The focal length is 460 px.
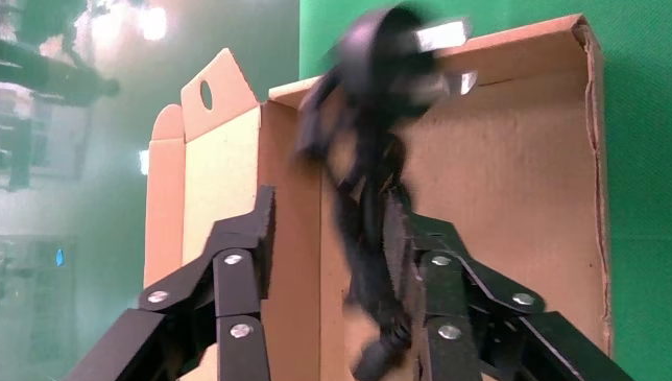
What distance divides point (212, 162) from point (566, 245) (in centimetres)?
25.8

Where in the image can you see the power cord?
[372, 243]

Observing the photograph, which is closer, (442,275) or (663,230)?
(442,275)

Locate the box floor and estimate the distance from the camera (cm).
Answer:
[529,149], 23.9 cm

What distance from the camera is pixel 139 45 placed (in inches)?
18.94

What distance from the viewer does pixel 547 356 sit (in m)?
0.097

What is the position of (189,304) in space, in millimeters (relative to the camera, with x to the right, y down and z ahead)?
(-35, 27, 106)

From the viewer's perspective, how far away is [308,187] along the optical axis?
30.9cm

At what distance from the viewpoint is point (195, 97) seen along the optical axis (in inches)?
14.85

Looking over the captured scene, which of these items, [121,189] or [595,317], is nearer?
[595,317]

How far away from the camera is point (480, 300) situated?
116 mm

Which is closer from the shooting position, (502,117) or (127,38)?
(502,117)

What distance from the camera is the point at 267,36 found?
1.175 ft

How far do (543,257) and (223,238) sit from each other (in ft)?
0.562

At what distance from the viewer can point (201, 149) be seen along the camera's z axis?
1.255ft

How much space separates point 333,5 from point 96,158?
1.209 ft

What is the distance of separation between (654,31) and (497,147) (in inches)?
3.25

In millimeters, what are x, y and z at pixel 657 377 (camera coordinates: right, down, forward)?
(140, 82, 206)

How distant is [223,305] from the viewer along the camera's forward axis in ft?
0.330
